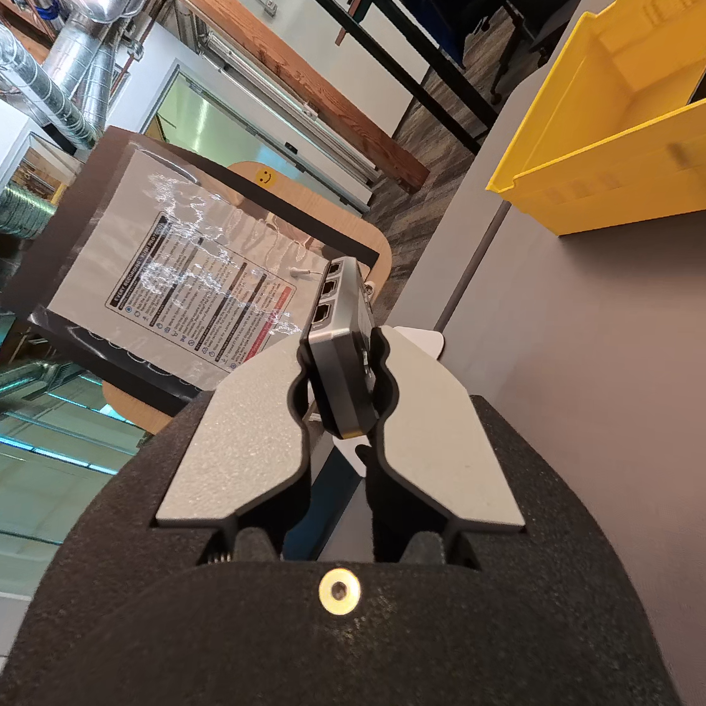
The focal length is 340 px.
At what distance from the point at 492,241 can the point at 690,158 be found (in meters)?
0.248

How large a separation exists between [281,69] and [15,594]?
408.6 centimetres

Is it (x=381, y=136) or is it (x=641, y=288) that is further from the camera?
(x=381, y=136)

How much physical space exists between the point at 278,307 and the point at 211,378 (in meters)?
0.113

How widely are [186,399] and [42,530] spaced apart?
4.488 m

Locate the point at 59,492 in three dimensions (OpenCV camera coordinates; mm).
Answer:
(-3478, 1655, 3850)

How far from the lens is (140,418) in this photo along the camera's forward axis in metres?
0.383

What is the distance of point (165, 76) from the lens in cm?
324.5

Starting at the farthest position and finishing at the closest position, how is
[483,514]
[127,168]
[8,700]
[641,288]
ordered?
[127,168]
[641,288]
[483,514]
[8,700]

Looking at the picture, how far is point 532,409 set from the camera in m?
0.305

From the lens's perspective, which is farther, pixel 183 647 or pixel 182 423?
pixel 182 423

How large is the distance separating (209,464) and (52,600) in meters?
0.030

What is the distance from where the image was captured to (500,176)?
1.148 ft

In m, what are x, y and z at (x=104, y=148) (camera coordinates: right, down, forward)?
(-0.341, -0.278, 0.453)

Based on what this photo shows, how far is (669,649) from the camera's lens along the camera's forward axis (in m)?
0.177

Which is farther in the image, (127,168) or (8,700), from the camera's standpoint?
(127,168)

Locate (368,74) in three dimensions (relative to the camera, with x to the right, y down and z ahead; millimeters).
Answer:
(201, -3755, 4592)

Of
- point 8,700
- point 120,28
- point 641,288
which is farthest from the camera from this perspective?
point 120,28

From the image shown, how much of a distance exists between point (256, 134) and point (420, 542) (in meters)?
4.556

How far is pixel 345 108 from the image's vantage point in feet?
8.643

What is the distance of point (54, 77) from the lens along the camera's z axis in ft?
7.924

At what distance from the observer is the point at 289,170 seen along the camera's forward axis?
13.155 ft

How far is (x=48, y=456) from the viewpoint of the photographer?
4.327 meters
